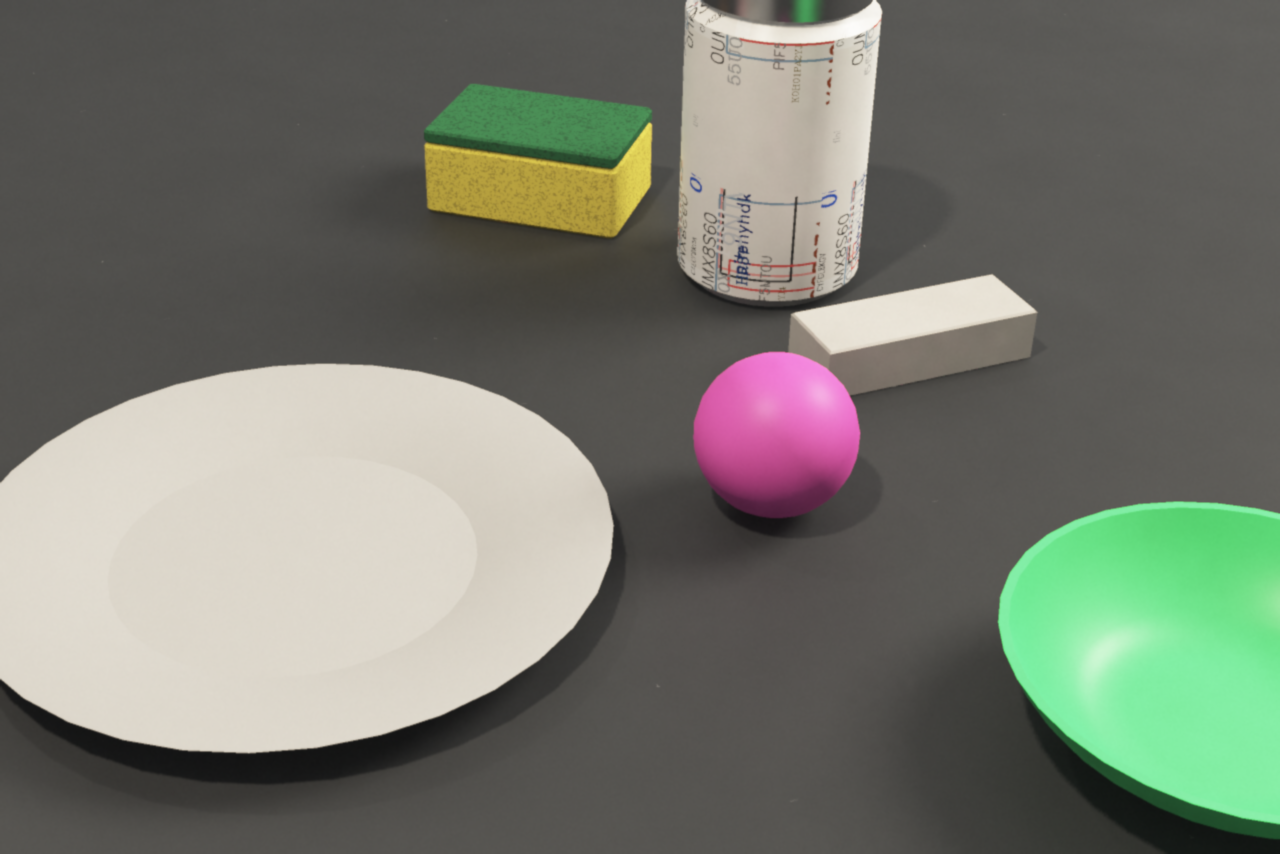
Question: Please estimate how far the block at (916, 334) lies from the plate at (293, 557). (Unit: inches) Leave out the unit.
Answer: 10.0

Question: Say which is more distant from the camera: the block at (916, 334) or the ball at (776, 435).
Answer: block

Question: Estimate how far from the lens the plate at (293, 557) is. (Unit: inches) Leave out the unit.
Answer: 23.6

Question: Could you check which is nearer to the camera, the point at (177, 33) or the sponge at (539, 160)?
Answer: sponge at (539, 160)

